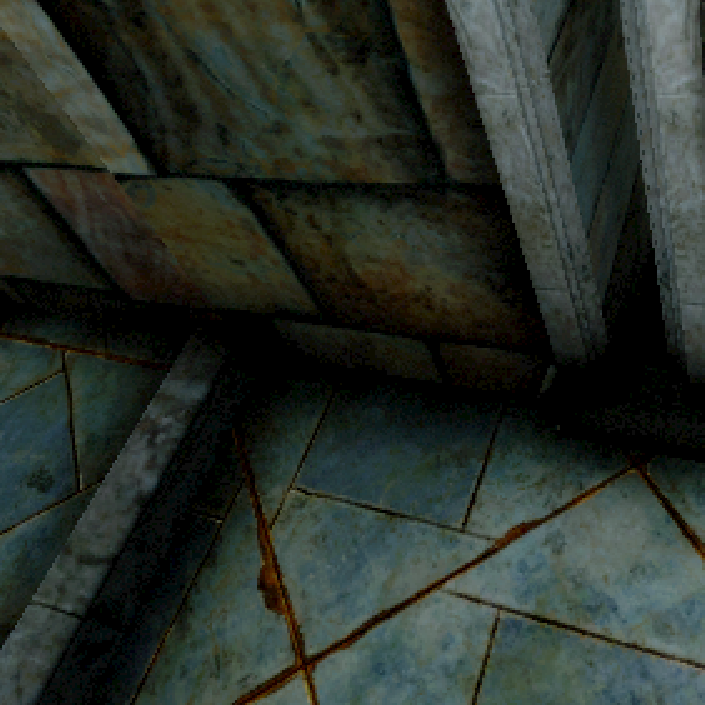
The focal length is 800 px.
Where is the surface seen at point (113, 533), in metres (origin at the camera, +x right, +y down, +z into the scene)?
(-0.62, 0.45, 2.34)

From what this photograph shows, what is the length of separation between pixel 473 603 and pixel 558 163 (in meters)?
1.10

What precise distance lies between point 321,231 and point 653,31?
1.05 metres

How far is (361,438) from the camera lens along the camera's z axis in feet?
7.91

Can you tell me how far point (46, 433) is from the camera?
114 inches

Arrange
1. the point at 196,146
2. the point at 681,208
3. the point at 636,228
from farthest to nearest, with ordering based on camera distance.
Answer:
the point at 636,228, the point at 196,146, the point at 681,208

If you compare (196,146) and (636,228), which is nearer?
(196,146)

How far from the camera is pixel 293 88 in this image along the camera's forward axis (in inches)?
62.3

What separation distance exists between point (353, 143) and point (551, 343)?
2.27 feet

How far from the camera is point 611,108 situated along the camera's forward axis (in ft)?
5.57

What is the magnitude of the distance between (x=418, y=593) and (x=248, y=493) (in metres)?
0.61

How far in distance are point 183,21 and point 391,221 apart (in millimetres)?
629

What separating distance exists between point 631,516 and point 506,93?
1158 mm

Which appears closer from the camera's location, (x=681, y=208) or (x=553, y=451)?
(x=681, y=208)

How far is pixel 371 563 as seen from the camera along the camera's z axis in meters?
2.19

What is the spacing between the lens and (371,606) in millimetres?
2129

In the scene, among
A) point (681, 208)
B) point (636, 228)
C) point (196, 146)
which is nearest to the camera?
point (681, 208)

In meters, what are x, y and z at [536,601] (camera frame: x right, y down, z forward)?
(0.44, 0.56, 1.98)

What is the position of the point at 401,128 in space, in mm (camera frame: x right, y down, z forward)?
(101, -457, 1556)

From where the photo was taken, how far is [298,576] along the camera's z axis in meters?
2.25

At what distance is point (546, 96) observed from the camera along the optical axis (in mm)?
1341

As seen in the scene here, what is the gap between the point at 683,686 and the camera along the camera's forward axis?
1.77m
